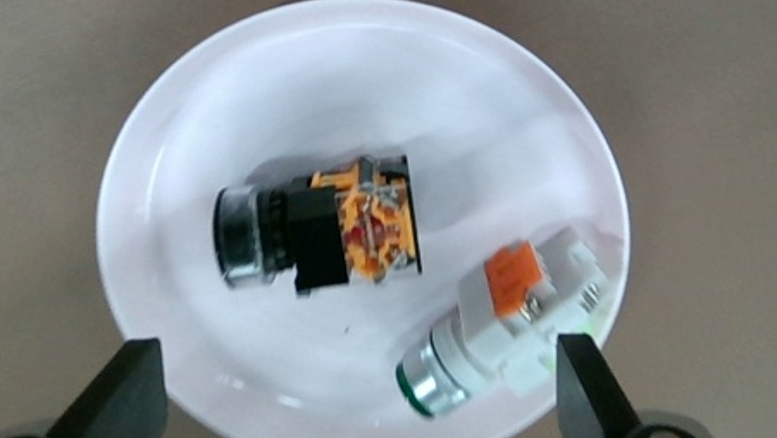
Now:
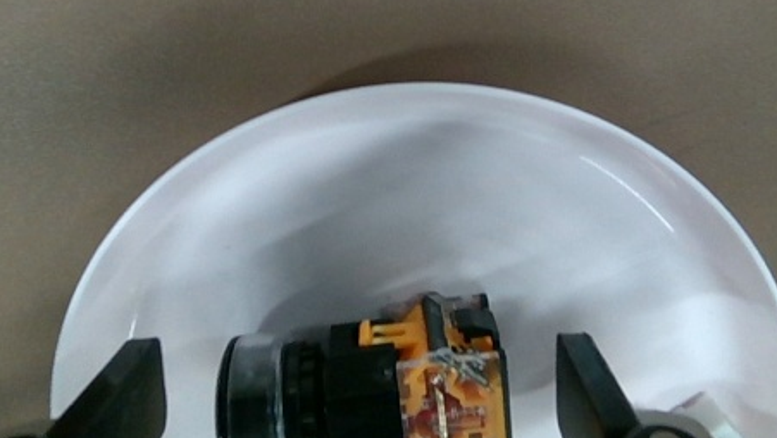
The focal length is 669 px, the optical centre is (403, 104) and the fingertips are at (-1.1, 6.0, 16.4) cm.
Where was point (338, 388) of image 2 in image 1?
[296, 213]
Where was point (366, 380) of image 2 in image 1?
[315, 207]
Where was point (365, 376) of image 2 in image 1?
[314, 205]
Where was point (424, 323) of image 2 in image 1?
[359, 172]
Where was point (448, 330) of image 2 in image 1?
[375, 176]
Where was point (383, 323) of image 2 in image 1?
[330, 174]
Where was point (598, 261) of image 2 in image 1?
[488, 127]
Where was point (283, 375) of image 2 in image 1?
[258, 211]
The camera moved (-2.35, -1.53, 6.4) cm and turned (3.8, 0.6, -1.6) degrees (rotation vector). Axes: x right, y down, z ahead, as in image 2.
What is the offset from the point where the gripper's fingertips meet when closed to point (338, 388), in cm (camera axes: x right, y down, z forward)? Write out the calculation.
Match in image 1: (296, 213)
Lens distortion: small
Corrected for the turn = (296, 213) rotated by (-3.8, -0.6, 1.6) degrees = (284, 256)
Parallax in y = 256 - 388 = -132 px
Pixels from centre = 256 - 104 = 152 px
Depth = (focal length * move down - pixels from centre * move ahead) / parallax = (669 * (-1.53) - 152 * 6.4) / (-132) = (-1023.57 - 972.8) / (-132) = -1996.37 / (-132) = 15.1 cm
Right of the camera = (x - centre x) * depth / focal length = (338 - 403) * 15.1 / 669 = -1.5 cm
Down from the camera = (y - centre y) * depth / focal length = (388 - 104) * 15.1 / 669 = 6.4 cm
Offset = (right, down, depth) - fingertips = (-1.5, 6.4, 15.1) - (-1.1, 6.0, 16.4) = (-0.4, 0.4, -1.3) cm
Would the fingertips close on that exact spot? yes
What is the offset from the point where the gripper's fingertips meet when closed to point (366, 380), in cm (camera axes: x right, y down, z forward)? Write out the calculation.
Match in image 1: (315, 207)
Lens distortion: small
Corrected for the turn = (315, 207) rotated by (-3.8, -0.6, 1.6) degrees = (303, 250)
Parallax in y = 250 - 380 = -130 px
Pixels from centre = 250 - 104 = 146 px
Depth = (focal length * move down - pixels from centre * move ahead) / parallax = (669 * (-1.53) - 146 * 6.4) / (-130) = (-1023.57 - 934.4) / (-130) = -1957.97 / (-130) = 15.1 cm
Right of the camera = (x - centre x) * depth / focal length = (366 - 403) * 15.1 / 669 = -0.8 cm
Down from the camera = (y - centre y) * depth / focal length = (380 - 104) * 15.1 / 669 = 6.2 cm
Offset = (right, down, depth) - fingertips = (-0.8, 6.2, 15.1) - (-1.1, 6.0, 16.4) = (0.3, 0.2, -1.3) cm
Would the fingertips close on that exact spot? yes
